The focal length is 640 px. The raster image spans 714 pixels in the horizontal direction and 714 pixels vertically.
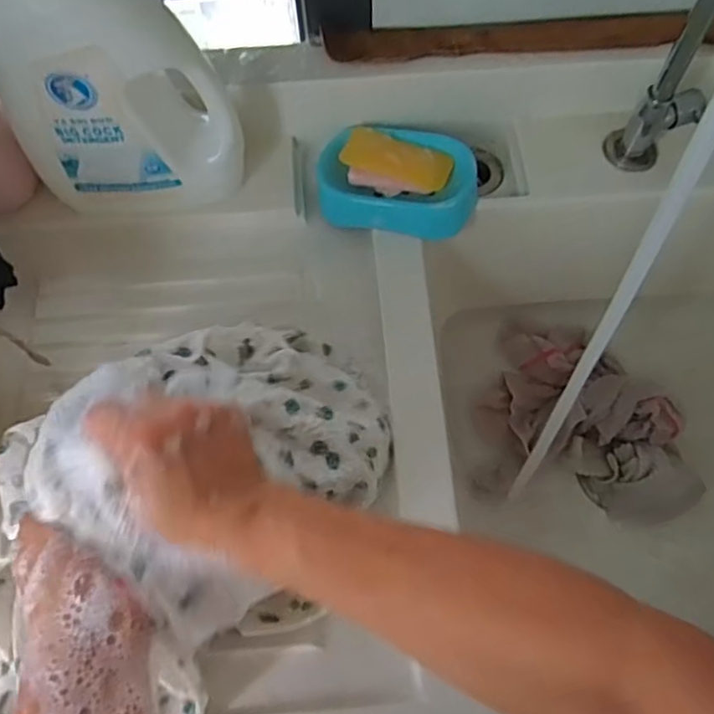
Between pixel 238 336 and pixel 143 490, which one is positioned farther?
pixel 238 336

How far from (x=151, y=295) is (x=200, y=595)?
11.94 inches

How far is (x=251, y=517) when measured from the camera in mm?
346

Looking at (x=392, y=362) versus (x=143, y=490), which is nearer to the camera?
(x=143, y=490)

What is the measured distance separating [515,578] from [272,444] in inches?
7.91

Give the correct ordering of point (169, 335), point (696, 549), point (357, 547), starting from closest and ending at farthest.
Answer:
point (357, 547) → point (169, 335) → point (696, 549)

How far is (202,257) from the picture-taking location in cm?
58.7

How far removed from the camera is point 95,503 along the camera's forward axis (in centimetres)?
34.1

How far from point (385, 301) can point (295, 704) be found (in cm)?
31.4

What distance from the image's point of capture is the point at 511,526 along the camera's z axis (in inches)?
26.13

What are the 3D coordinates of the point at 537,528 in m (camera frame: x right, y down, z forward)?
(0.188, 0.178, 0.664)

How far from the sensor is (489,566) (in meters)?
0.307

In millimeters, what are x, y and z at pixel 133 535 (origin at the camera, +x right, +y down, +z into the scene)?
(-119, 94, 344)

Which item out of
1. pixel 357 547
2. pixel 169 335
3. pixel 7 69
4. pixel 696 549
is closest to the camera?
pixel 357 547

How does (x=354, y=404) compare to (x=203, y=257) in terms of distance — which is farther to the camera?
(x=203, y=257)

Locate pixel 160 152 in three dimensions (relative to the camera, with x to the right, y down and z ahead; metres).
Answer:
(-0.158, -0.165, 0.513)

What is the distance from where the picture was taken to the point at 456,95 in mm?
621

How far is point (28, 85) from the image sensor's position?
1.469 ft

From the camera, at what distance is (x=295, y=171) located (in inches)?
24.14

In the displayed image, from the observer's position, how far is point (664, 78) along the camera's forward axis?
20.30 inches

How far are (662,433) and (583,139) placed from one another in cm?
30.6

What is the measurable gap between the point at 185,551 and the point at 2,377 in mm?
286

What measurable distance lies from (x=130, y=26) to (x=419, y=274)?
0.942ft
